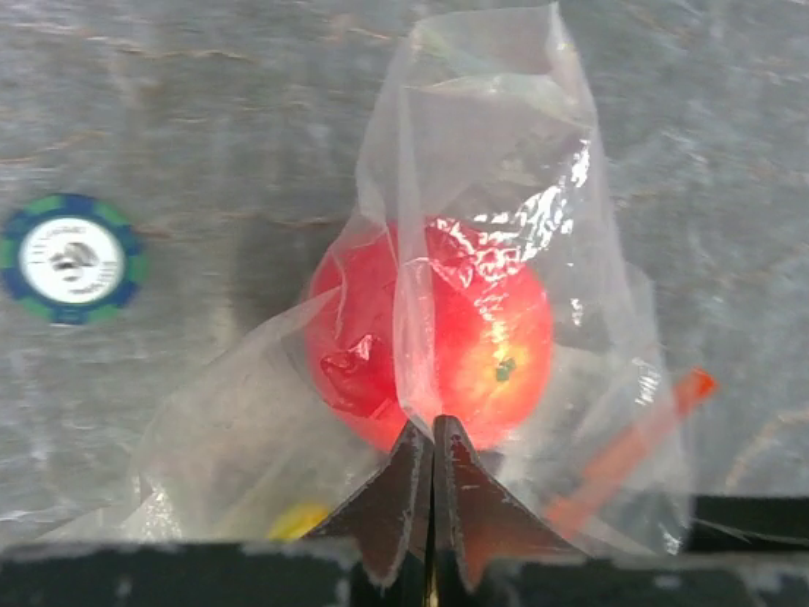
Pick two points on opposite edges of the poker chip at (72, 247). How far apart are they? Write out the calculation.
Real size ≈ 4.0 cm
Opposite edges: (72, 195), (72, 323)
Apparent size = 323 − 195 = 128 px
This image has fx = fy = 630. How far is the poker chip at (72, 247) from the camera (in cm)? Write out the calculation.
Depth = focal length × real size / apparent size = 630 × 4.0 / 128 = 19.7 cm
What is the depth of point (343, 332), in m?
0.157
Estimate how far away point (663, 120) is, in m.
0.321
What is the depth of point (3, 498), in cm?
19.9
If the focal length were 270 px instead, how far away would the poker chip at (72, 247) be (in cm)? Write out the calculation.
Depth = focal length × real size / apparent size = 270 × 4.0 / 128 = 8.4 cm
